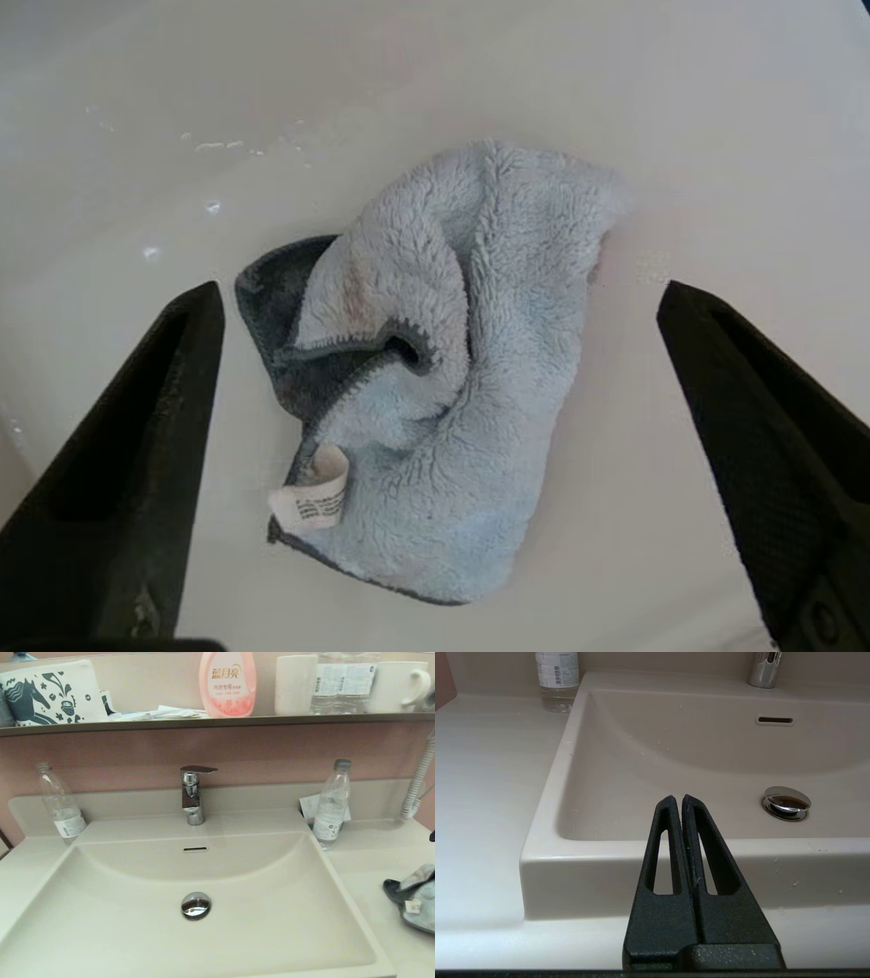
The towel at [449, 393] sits eight inches from the camera.
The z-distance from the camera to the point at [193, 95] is eleven inches.
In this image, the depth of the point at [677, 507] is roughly eleven inches.
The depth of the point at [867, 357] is eleven inches.
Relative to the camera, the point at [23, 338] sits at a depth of eleven inches.
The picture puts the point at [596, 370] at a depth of eleven inches.
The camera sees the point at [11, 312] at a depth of eleven inches.
